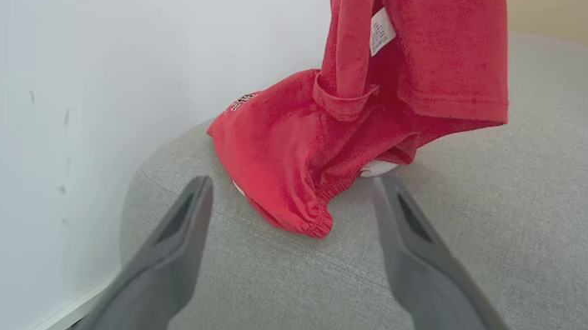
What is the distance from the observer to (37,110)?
1.568 feet

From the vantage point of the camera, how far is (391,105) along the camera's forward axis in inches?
14.17

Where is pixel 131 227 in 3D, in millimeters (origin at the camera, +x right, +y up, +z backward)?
(-185, -71, -456)

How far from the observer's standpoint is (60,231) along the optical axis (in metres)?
0.543

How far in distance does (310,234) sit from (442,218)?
120 millimetres

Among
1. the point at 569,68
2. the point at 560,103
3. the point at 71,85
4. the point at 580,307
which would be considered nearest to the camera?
the point at 580,307

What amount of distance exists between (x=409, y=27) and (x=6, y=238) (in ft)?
1.692

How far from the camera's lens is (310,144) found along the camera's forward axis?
353 millimetres

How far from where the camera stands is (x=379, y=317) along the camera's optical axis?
0.319m

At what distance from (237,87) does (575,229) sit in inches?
23.29

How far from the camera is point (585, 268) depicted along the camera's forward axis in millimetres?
316

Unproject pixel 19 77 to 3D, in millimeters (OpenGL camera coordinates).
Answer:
(-313, 100, -452)

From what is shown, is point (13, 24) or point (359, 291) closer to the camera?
point (359, 291)

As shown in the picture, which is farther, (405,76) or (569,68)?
(569,68)

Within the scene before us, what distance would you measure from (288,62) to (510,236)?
657 millimetres

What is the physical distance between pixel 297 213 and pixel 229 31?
0.479 meters

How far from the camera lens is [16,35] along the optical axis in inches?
17.20

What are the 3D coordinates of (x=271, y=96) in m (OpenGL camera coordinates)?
(-0.022, 0.071, -0.413)

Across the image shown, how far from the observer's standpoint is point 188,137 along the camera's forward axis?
503 millimetres

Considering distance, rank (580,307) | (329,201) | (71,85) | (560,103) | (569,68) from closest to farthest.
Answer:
(580,307) → (329,201) → (71,85) → (560,103) → (569,68)

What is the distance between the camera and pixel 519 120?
53.0 centimetres

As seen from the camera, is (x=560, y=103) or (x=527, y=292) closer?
(x=527, y=292)

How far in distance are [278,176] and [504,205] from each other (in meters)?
0.212
